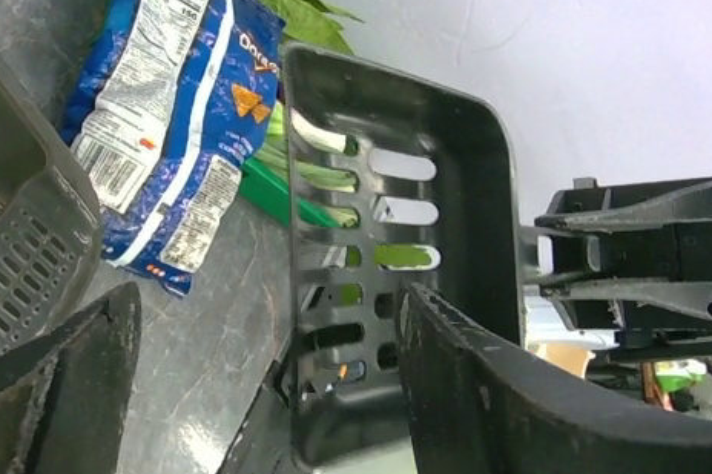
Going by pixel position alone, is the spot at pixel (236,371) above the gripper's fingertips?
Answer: no
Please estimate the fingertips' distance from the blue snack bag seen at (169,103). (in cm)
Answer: 35.4
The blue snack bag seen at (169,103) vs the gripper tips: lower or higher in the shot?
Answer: higher
